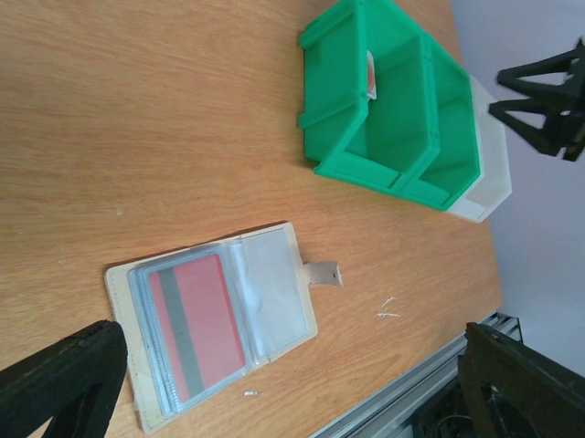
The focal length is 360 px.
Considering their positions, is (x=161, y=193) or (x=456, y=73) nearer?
(x=161, y=193)

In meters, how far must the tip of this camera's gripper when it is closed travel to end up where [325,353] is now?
0.255

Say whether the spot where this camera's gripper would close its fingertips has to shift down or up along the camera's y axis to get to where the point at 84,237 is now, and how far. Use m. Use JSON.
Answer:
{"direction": "up", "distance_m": 0.021}

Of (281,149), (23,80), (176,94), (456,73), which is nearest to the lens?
(23,80)

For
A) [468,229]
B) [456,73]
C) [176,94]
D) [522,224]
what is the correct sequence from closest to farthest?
[176,94] → [456,73] → [468,229] → [522,224]

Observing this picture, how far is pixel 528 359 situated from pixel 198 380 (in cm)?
21.1

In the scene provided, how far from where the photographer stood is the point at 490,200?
524 millimetres

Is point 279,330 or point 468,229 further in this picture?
point 468,229

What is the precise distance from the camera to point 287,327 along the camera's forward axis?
0.296 metres

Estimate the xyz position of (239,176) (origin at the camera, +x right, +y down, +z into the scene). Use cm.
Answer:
(-4.1, -3.2, 29.2)

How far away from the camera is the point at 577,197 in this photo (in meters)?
0.593

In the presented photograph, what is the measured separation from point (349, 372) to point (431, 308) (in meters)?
0.182

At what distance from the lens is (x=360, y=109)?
0.938 ft

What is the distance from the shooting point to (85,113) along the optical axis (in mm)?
221

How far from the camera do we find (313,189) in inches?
13.74

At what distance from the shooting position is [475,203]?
509 millimetres

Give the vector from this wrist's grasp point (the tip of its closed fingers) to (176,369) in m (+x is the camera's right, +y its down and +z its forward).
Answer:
(-0.072, 0.064, 0.131)

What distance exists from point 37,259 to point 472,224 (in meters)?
0.605

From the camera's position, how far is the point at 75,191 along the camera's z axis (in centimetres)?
21.1

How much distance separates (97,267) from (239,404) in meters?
0.143

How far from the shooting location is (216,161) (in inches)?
11.00

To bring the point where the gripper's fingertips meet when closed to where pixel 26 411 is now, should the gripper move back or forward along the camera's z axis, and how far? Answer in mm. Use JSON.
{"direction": "back", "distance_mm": 34}

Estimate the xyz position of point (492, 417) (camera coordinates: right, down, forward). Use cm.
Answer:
(4.6, 4.6, 8.0)

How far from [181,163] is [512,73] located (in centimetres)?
34.3

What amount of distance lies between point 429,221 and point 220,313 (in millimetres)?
353

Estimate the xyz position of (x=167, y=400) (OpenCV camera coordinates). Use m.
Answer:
(-0.077, 0.116, 0.223)

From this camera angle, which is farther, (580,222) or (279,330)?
(580,222)
